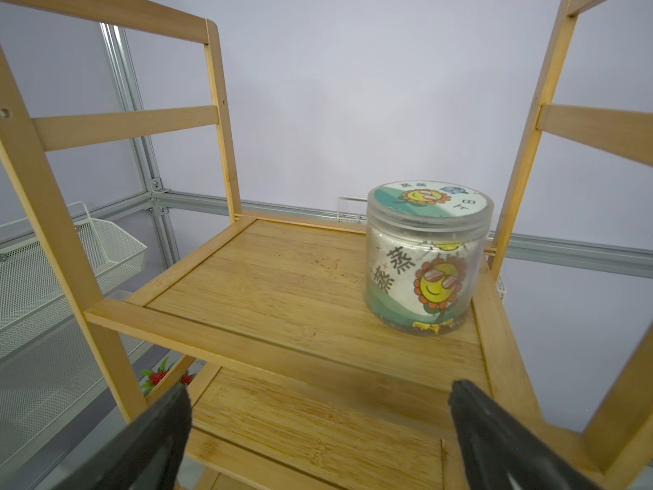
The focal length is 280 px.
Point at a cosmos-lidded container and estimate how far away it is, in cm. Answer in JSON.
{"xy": [428, 219], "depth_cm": 16.3}
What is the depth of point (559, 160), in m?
0.411
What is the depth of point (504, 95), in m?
0.399
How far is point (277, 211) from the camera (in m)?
0.594
